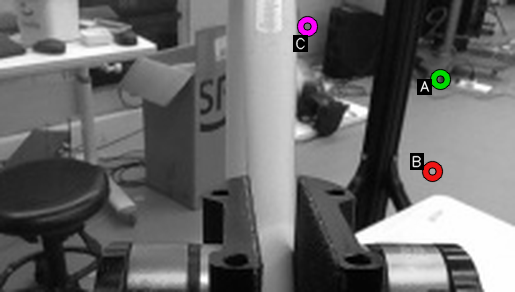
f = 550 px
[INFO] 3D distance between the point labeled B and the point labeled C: 1.29 metres.
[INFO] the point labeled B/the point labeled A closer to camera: The point labeled B.
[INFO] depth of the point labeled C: 3.43 metres.
